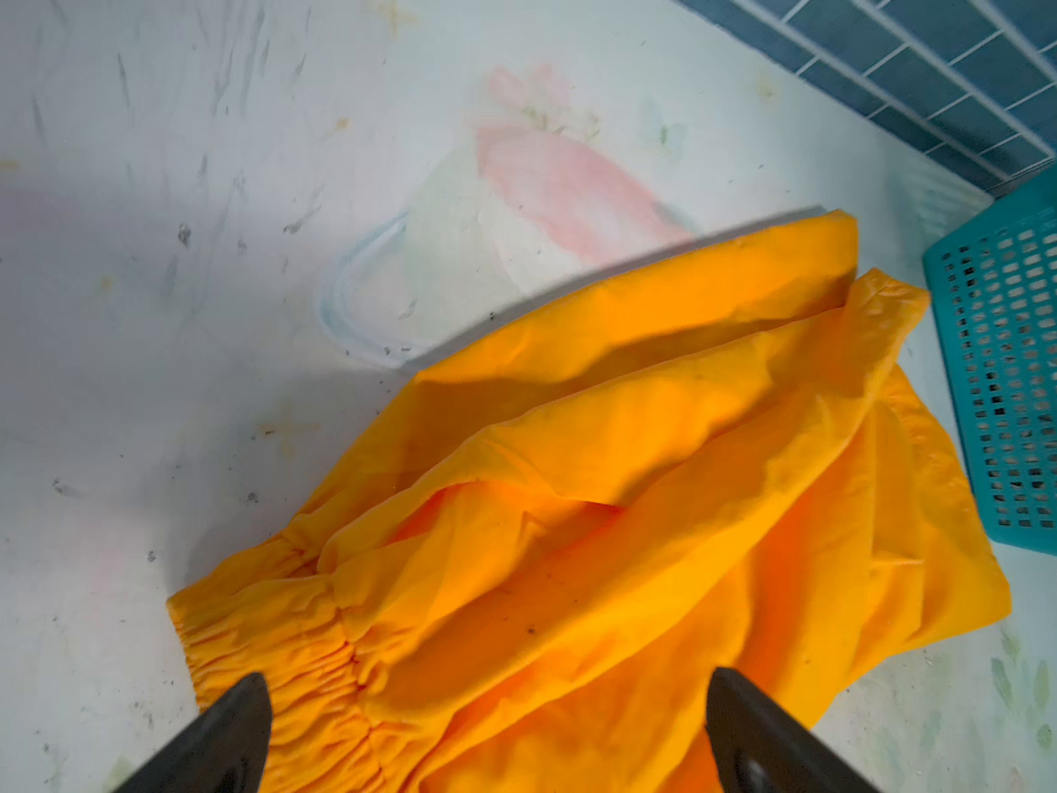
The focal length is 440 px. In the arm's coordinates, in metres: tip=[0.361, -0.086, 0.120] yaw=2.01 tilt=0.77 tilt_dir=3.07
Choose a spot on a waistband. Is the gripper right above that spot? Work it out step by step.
Waistband: pixel (280, 645)
Going straight down, the gripper lands at: (397, 622)
Error right in the image: about -0.036 m
Error up in the image: about -0.004 m
Image right, in the arm's axes = (cos(yaw), sin(yaw)) = (cos(2.01), sin(2.01)) = (-0.425, 0.905)
Image up, in the arm's axes = (-sin(yaw), cos(yaw)) = (-0.905, -0.425)
Move = error right * image right + error up * image up = -0.036 * (-0.425, 0.905) + (-0.004) * (-0.905, -0.425) = (0.019, -0.031) m
Target = tip + move = (0.361, -0.086) + (0.019, -0.031) = (0.380, -0.117) m
Distance to move = sqrt(0.019^2 + (-0.031)^2) = 0.036 m
Lined up (within 0.02 m)? 0.036 >= 0.02, so no
